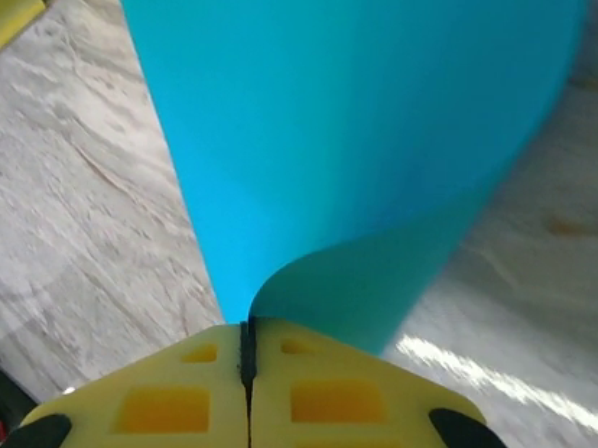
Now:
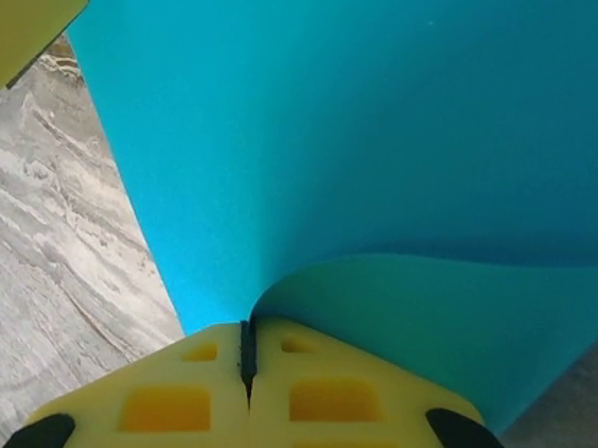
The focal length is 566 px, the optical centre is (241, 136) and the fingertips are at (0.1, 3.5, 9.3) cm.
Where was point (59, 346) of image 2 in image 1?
[71, 206]
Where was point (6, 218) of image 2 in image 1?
[19, 87]
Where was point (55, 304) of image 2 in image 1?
[66, 162]
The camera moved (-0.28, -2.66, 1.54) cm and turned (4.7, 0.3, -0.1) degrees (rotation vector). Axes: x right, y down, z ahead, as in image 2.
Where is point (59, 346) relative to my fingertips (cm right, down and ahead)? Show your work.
Match in image 1: (71, 206)
Lens distortion: small
Corrected for the turn = (71, 206) rotated by (-4.7, -0.3, 0.1) degrees = (65, 254)
Parallax in y = 254 - 346 = -92 px
Pixels from centre = 254 - 136 = 118 px
Depth = (focal length × move down - pixels from centre × move ahead) / parallax = (566 × (-2.66) - 118 × 1.54) / (-92) = (-1505.56 - 181.72) / (-92) = -1687.28 / (-92) = 18.3 cm
Right of the camera = (x - centre x) × depth / focal length = (59 - 241) × 18.3 / 566 = -5.9 cm
Down from the camera = (y - centre y) × depth / focal length = (346 - 136) × 18.3 / 566 = 6.8 cm
From the fingertips = (right, down, depth) - fingertips = (-5.9, 6.8, 18.3) - (0.1, 3.5, 9.3) = (-6.0, 3.3, 9.0) cm
Between the fingers? no
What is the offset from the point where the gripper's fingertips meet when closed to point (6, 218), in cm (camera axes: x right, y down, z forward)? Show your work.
Match in image 1: (19, 87)
Lens distortion: small
Corrected for the turn = (19, 87) rotated by (-4.7, -0.3, 0.1) degrees = (16, 133)
Parallax in y = 133 - 218 = -85 px
Pixels from centre = 133 - 136 = -3 px
Depth = (focal length × move down - pixels from centre × move ahead) / parallax = (566 × (-2.66) - (-3) × 1.54) / (-85) = (-1505.56 - (-4.62)) / (-85) = -1500.94 / (-85) = 17.7 cm
Right of the camera = (x - centre x) × depth / focal length = (6 - 241) × 17.7 / 566 = -7.3 cm
Down from the camera = (y - centre y) × depth / focal length = (218 - 136) × 17.7 / 566 = 2.6 cm
From the fingertips = (right, down, depth) - fingertips = (-7.3, 2.6, 17.7) - (0.1, 3.5, 9.3) = (-7.4, -0.9, 8.4) cm
Between the fingers? no
